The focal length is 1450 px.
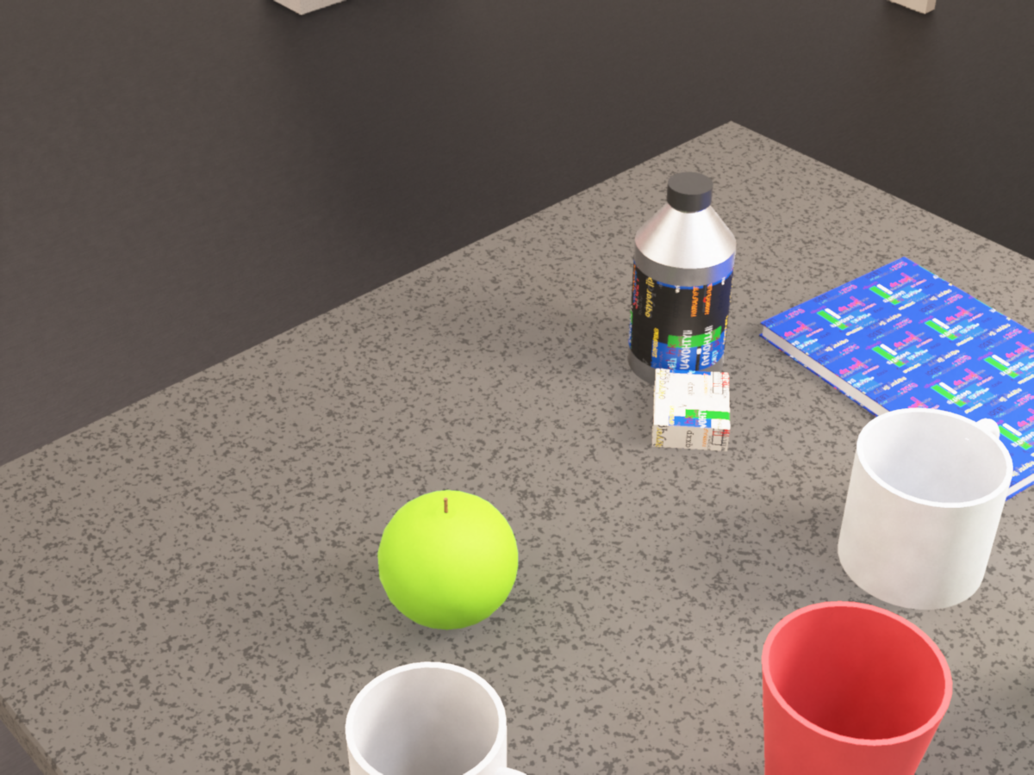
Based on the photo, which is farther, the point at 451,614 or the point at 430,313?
the point at 430,313

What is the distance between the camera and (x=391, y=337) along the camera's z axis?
42.02 inches

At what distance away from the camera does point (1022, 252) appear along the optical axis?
2.697m

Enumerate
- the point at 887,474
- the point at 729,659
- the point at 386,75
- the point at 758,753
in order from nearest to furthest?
the point at 758,753
the point at 729,659
the point at 887,474
the point at 386,75

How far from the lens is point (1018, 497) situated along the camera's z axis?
36.61 inches

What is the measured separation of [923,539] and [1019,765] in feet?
0.430

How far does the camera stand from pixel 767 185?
1243 millimetres

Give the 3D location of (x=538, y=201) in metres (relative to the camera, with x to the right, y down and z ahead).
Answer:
(0.042, -0.367, 2.843)

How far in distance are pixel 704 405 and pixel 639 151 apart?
2097mm

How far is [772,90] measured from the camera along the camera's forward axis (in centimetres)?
322.2

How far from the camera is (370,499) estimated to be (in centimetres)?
92.7

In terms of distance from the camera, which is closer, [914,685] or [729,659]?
[914,685]

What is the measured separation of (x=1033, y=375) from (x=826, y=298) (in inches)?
6.29

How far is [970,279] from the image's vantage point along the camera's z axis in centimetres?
112.9

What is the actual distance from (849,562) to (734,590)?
7.2 centimetres

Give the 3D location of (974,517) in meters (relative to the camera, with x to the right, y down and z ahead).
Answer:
(0.256, 0.073, 0.810)

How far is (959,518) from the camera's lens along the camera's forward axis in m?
0.808

